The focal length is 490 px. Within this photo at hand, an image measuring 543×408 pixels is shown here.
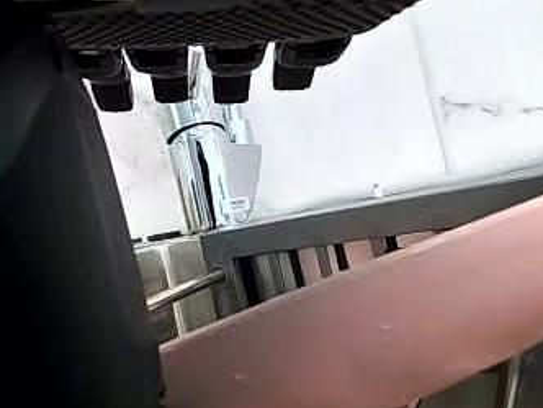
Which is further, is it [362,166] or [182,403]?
[362,166]

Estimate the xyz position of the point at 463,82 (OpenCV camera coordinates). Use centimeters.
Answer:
(13.0, -8.4, 36.4)

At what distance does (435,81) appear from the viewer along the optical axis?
371 millimetres

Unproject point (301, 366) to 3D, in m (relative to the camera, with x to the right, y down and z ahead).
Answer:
(0.007, 0.038, 0.120)

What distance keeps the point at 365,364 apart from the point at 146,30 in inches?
3.52

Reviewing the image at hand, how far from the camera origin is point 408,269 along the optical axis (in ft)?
0.382

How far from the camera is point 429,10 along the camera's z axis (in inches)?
14.45

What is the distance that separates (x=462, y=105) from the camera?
1.200ft

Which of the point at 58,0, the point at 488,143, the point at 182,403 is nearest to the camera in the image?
the point at 58,0

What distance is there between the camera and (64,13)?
0.061m

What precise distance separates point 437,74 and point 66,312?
35.7 centimetres

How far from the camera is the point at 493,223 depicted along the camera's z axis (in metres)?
0.115

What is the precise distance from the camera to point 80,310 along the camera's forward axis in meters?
0.061

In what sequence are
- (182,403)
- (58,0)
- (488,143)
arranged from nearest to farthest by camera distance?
(58,0) < (182,403) < (488,143)

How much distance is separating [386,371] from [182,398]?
48 mm

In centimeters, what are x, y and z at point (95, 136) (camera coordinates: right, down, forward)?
(-2.5, -1.0, 6.8)

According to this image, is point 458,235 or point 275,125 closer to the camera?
point 458,235

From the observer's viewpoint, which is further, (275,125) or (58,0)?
(275,125)

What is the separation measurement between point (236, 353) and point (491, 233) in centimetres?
6.2

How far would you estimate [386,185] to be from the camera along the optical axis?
1.286 ft

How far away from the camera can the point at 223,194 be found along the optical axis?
1.300ft

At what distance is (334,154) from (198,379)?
1.006ft
